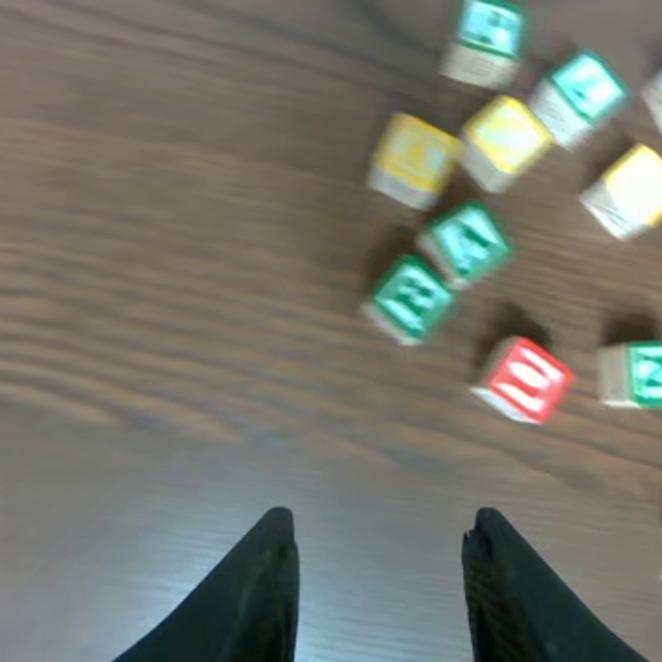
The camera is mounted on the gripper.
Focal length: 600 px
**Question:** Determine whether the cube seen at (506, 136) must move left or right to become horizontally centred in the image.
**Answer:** left

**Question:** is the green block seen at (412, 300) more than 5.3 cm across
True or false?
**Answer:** false

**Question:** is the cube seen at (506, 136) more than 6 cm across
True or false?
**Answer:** false

